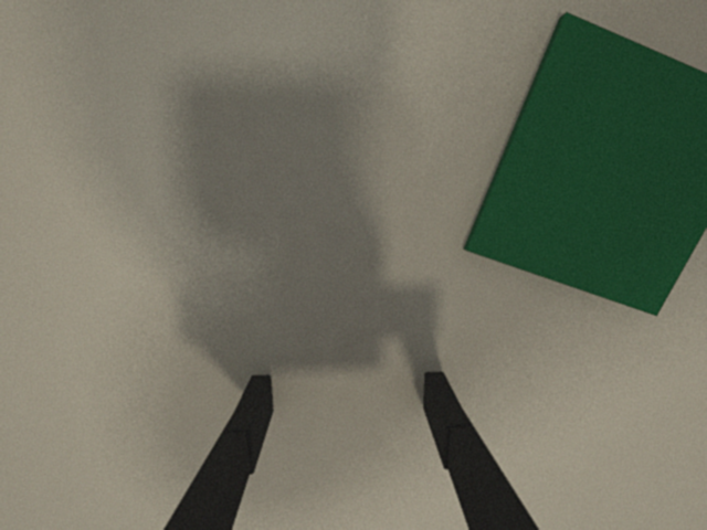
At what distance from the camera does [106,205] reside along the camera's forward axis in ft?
0.356

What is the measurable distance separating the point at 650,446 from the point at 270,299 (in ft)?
0.535

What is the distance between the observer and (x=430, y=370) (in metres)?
0.125

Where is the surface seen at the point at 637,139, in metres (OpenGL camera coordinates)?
(0.090, 0.040, -0.106)

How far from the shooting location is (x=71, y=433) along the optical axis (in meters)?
0.126

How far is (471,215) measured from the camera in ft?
0.371

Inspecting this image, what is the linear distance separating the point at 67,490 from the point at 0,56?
0.154 m

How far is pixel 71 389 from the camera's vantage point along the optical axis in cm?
12.2

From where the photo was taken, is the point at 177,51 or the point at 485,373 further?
the point at 485,373

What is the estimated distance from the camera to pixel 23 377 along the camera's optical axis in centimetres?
12.1

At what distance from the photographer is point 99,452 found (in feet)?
0.422

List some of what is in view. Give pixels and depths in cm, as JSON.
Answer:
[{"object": "tile", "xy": [602, 170], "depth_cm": 10.8}]

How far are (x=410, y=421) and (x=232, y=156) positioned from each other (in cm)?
11.5

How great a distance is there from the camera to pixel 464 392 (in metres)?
0.128

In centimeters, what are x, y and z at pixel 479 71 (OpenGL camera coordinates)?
(3.9, 6.0, -10.3)

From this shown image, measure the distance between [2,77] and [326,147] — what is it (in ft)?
0.321
